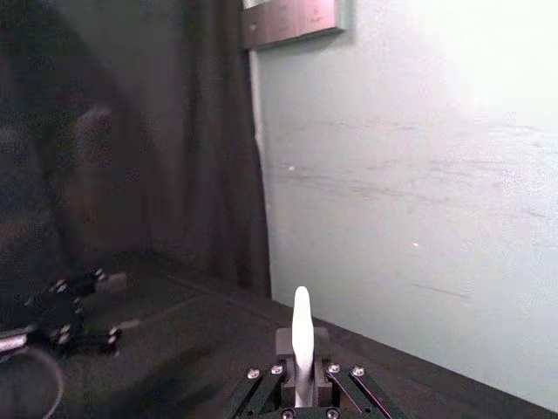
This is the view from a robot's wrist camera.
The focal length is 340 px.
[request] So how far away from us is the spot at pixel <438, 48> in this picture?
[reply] Approx. 608 mm
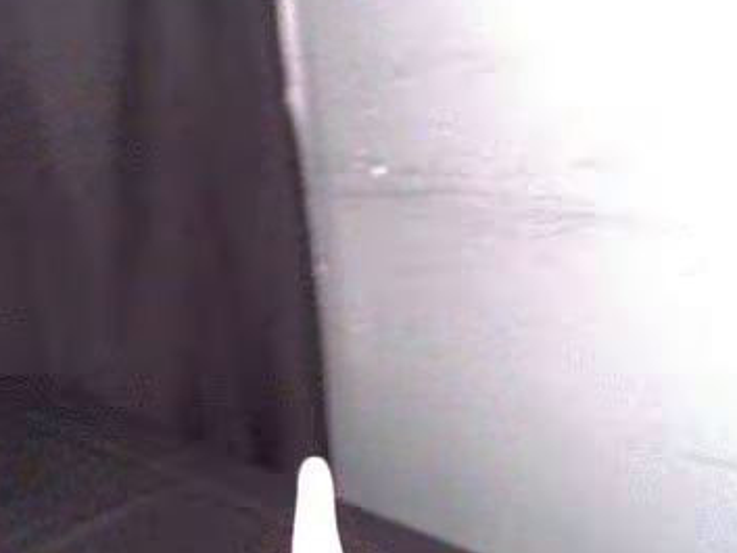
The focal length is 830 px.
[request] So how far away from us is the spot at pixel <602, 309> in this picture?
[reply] Approx. 750 mm
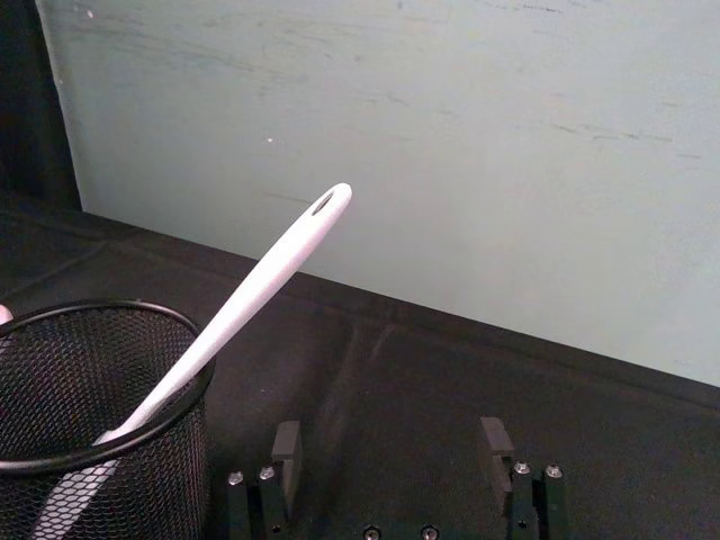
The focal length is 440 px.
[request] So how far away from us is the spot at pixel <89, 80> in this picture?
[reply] Approx. 760 mm
